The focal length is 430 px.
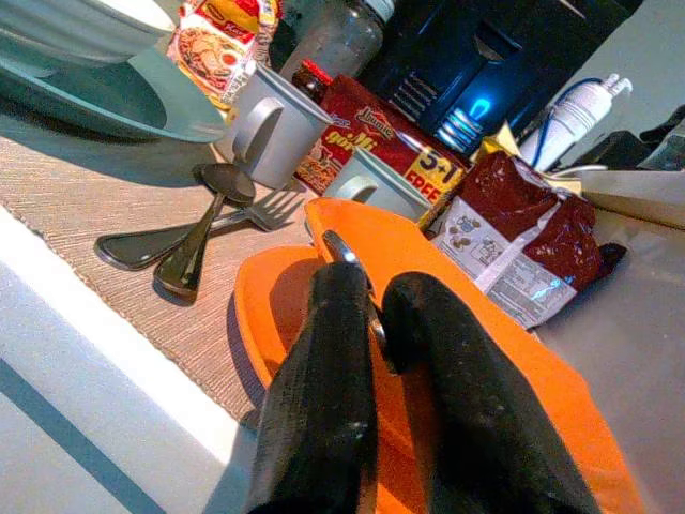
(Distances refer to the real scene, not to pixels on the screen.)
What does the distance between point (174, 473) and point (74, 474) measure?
0.214 feet

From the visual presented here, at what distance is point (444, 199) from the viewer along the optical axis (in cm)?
46.0

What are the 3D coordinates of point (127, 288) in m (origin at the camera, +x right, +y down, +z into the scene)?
(-0.081, 0.014, 0.164)

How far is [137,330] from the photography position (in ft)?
0.494

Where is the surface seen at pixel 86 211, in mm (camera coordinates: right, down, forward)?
(-110, -18, 186)

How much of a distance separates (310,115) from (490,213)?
202 mm

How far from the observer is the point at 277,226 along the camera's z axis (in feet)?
1.042

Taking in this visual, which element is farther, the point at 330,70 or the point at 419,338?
the point at 330,70

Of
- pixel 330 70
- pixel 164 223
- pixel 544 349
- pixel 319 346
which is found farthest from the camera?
pixel 330 70

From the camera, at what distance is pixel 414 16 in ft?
2.016

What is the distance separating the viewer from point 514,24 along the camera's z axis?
23.15 inches

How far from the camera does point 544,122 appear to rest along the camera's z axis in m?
0.623

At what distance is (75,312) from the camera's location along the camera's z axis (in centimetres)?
14.0

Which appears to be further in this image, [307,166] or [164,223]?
[307,166]

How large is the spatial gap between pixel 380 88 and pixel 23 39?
50.1 centimetres

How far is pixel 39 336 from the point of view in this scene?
0.139 metres

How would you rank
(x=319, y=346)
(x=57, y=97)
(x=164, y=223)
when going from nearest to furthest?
(x=319, y=346) < (x=57, y=97) < (x=164, y=223)

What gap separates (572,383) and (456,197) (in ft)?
0.818

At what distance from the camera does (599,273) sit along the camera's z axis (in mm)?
419

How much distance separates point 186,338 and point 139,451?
4.0 centimetres

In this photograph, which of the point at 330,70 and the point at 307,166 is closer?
the point at 307,166

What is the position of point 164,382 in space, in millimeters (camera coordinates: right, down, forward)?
(-57, 42, 140)
